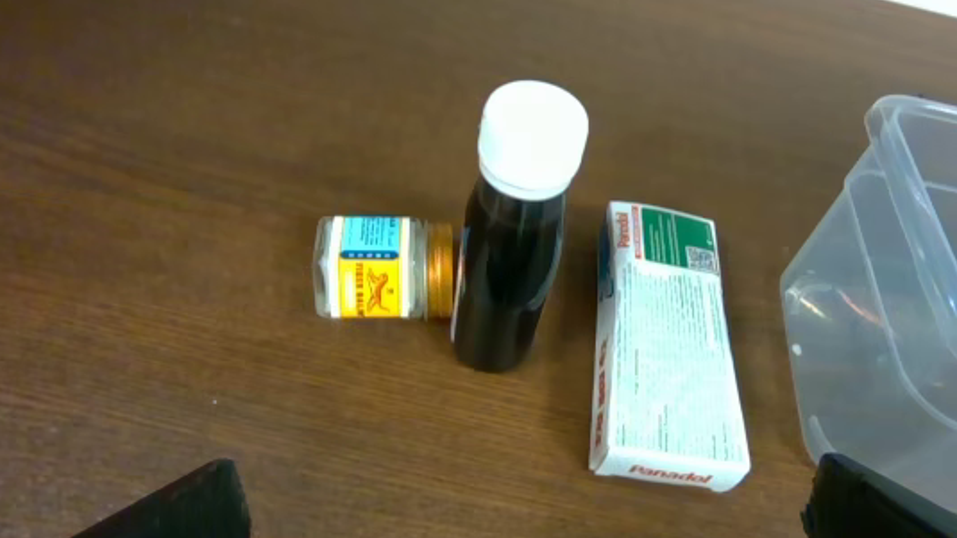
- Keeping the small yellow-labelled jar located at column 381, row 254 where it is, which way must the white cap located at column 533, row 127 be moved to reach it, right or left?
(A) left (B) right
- A
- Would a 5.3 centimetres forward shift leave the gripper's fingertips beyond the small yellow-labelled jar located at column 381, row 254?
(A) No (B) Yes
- A
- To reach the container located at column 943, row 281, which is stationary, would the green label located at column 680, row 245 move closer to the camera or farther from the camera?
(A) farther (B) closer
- B
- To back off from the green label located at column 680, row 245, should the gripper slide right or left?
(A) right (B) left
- B
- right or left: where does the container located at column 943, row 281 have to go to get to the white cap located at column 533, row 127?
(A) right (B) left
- B
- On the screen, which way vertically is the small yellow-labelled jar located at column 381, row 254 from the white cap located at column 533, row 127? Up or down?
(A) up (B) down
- B
